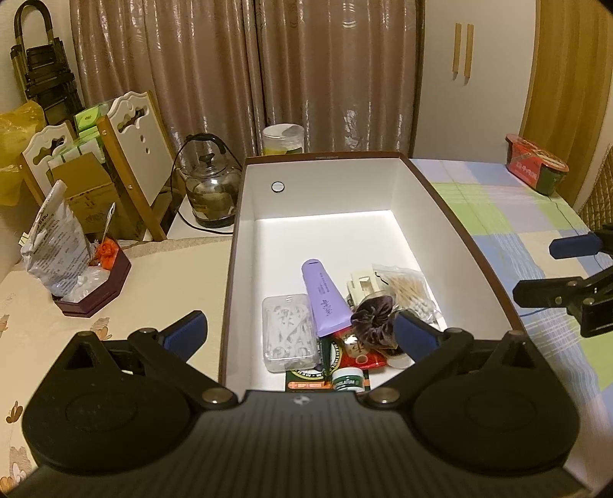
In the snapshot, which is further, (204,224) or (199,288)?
(204,224)

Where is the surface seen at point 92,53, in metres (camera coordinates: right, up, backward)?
(-1.174, 1.074, -1.004)

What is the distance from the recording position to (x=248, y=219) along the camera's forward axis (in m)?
0.394

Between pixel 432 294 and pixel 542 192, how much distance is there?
51.3 cm

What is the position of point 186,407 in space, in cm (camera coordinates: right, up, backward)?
(-2.6, -3.7, -5.3)

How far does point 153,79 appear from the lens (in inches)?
45.41

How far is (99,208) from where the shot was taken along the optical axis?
80.9 centimetres

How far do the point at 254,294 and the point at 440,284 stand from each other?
0.787 feet

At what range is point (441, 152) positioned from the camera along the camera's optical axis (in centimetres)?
117.4

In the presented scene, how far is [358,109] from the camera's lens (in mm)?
1385

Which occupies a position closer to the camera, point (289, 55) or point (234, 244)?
point (234, 244)

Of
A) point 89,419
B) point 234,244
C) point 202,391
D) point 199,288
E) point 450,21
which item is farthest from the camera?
point 450,21

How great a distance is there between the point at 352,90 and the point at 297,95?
0.940 ft

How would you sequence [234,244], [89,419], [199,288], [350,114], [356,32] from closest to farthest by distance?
1. [89,419]
2. [234,244]
3. [199,288]
4. [356,32]
5. [350,114]

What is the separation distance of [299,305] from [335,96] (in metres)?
1.353

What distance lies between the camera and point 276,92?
1298 mm

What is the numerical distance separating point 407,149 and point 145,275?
1452mm

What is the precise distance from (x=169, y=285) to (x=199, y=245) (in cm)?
16.6

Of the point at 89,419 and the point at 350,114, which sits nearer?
the point at 89,419

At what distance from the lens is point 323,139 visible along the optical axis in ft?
4.990

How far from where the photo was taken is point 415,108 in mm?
1344

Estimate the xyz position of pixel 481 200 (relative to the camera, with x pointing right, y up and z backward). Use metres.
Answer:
(0.383, 0.092, -0.515)

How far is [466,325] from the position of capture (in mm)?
268
